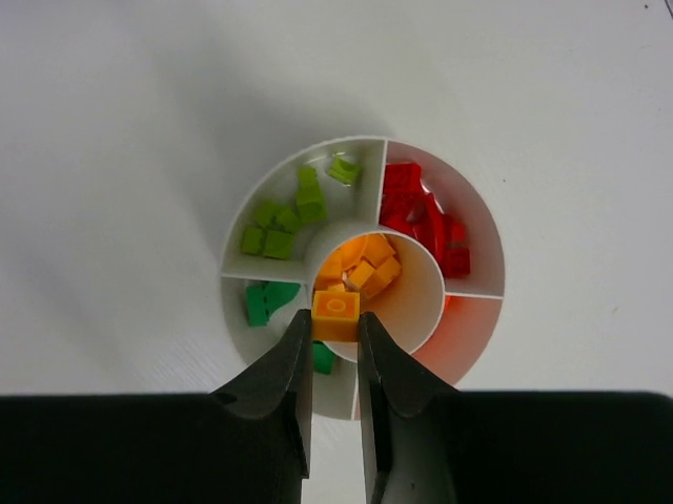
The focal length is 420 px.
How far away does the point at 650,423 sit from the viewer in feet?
0.106

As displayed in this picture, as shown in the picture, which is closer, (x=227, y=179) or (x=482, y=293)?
(x=482, y=293)

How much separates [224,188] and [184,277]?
6.8 cm

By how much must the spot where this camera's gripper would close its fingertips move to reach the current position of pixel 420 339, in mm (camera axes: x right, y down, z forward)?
(38, 17, 44)

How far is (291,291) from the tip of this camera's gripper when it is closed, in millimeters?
108

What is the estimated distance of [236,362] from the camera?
0.990 ft

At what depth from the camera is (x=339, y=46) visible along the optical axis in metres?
0.276

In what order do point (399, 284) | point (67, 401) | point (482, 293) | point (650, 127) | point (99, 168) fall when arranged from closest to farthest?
point (67, 401) → point (482, 293) → point (399, 284) → point (99, 168) → point (650, 127)

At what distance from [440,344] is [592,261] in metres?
0.160

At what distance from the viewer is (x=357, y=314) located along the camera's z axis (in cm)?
13.7

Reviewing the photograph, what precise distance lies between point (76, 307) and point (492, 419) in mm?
318

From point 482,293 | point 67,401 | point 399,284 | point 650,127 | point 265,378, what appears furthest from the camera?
point 650,127

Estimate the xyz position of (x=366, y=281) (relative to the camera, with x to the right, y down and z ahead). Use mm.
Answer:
(14, 15, 253)

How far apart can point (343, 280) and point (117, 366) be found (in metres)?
0.179

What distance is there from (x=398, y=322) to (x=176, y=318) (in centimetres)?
16.5

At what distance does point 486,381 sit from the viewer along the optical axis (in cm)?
32.9

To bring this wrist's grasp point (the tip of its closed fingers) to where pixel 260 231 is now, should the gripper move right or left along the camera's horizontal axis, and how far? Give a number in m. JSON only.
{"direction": "left", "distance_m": 0.048}

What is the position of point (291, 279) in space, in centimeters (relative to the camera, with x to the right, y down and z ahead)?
(-2.5, 1.1, 20.1)

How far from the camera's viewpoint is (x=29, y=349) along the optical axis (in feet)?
0.929

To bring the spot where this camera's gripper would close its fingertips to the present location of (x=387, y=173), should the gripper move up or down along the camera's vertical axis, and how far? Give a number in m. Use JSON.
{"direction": "up", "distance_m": 0.070}

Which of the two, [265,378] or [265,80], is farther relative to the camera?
[265,80]

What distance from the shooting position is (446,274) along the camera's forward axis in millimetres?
253

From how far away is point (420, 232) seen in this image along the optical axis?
0.254 m

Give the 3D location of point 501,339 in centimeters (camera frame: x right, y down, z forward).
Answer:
(12.3, 6.5, 32.4)

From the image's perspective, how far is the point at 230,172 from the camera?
0.919 feet

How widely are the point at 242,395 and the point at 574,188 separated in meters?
0.316

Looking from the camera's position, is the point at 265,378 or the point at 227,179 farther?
the point at 227,179
